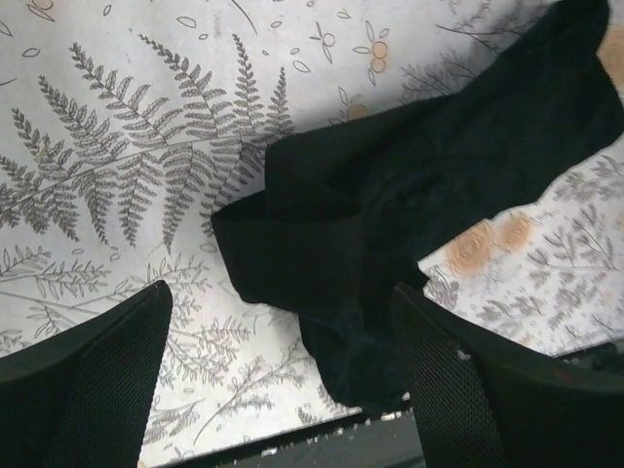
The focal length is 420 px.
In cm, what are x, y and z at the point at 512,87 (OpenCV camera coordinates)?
(11.2, -8.2, 24.0)

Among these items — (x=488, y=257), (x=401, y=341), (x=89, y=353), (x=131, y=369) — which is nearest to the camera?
(x=89, y=353)

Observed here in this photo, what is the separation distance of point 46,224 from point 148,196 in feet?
0.155

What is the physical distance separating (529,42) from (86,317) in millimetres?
282

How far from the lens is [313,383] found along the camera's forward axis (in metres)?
0.268

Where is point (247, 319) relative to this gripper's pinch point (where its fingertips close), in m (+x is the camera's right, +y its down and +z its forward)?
(-0.027, 0.028, 0.089)

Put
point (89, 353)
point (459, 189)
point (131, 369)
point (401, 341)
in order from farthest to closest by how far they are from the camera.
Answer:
point (459, 189)
point (401, 341)
point (131, 369)
point (89, 353)

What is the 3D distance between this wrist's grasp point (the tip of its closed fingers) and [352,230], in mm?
38

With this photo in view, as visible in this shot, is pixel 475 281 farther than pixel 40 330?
Yes

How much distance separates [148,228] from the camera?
0.669ft

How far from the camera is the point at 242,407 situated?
25.0cm

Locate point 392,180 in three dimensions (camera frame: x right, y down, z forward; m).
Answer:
(0.041, -0.027, 0.217)

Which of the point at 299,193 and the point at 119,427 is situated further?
the point at 299,193

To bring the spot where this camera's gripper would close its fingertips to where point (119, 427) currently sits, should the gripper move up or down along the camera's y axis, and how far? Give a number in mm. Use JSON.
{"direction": "down", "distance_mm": 29}

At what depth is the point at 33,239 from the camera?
0.184 metres

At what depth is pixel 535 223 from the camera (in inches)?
12.50

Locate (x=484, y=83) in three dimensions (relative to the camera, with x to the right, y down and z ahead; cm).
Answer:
(9.4, -8.2, 23.4)

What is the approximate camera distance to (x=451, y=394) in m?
0.100

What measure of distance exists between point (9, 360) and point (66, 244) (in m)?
0.124

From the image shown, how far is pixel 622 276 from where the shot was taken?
14.90 inches

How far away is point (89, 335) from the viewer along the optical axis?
9.3 centimetres

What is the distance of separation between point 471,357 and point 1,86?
0.200m

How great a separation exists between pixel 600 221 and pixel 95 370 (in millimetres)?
383

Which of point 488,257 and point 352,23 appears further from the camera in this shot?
point 488,257

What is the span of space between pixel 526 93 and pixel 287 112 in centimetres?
13.7

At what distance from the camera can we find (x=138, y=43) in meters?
0.184

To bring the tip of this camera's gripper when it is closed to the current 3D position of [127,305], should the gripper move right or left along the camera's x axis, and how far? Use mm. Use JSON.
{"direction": "left", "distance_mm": 43}
